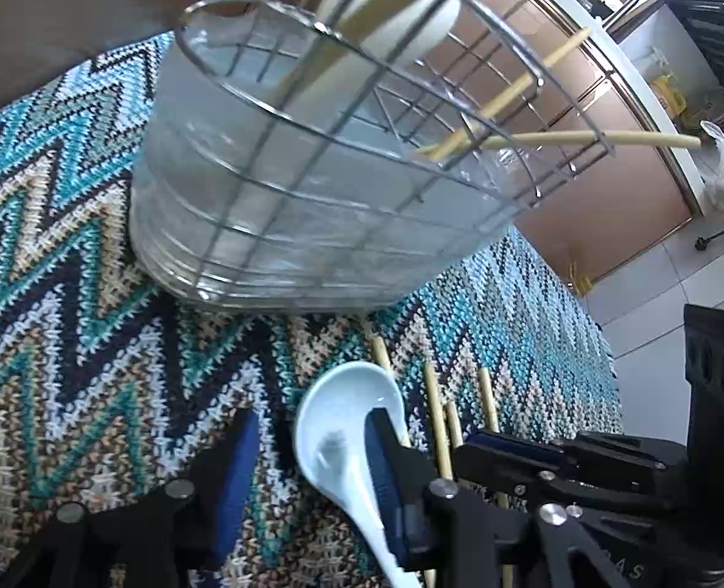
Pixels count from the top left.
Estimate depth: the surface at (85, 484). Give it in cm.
8.0cm.

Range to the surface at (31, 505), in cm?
The surface at (31, 505) sits about 6.5cm away.

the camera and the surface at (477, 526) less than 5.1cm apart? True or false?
false

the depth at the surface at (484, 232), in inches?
Roughly 5.4in.

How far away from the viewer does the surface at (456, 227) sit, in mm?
The camera is 126mm from the surface at (456, 227).

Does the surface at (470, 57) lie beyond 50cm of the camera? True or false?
true

